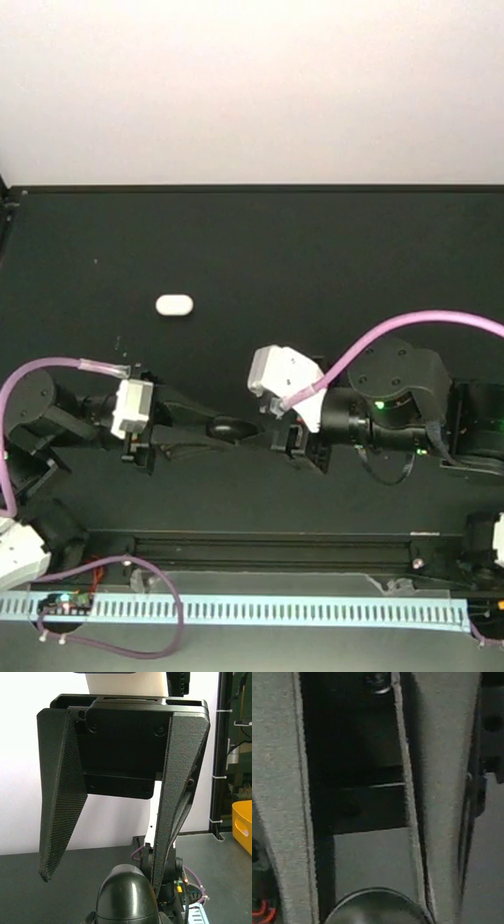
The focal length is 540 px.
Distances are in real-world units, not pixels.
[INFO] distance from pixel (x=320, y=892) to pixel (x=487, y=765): 65 mm.
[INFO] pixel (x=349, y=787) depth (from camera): 155 mm.
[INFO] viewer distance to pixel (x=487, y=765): 163 mm.
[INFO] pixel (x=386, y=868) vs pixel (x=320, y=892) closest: Pixel (x=320, y=892).
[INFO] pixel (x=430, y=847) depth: 127 mm.
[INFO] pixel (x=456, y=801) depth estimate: 129 mm.
